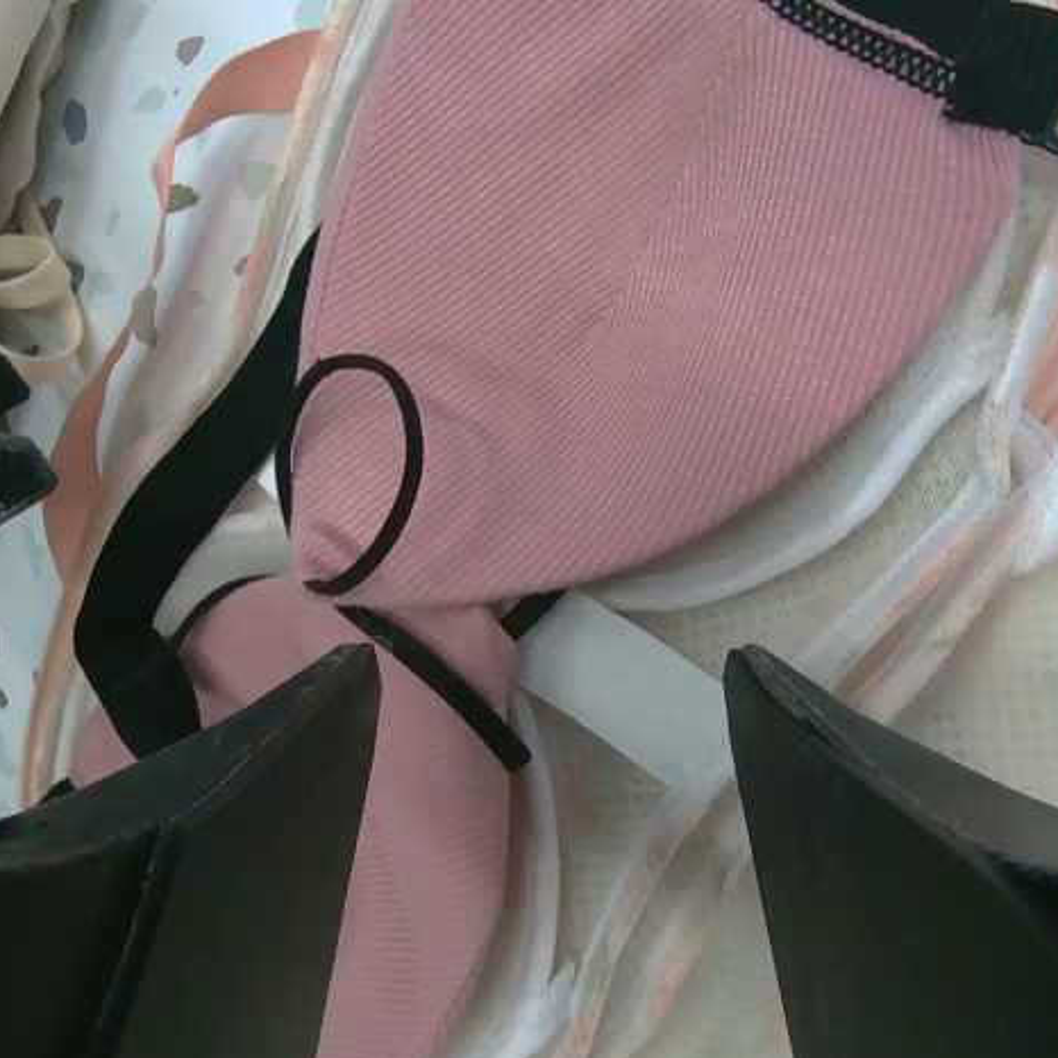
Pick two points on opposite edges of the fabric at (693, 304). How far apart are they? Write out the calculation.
Real size ~ 12.1 cm
Edge pixels: (309, 304), (945, 304)
Size in pixels = 945 - 309 = 636 px
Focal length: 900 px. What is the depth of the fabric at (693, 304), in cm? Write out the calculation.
Distance from the camera = focal length * real size / size in pixels = 900 * 12.1 / 636 = 17.1 cm
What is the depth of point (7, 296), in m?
0.27
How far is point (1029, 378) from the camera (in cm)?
14.9
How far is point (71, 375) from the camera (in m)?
0.28
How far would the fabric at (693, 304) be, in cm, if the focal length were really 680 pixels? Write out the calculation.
Distance from the camera = focal length * real size / size in pixels = 680 * 12.1 / 636 = 12.9 cm
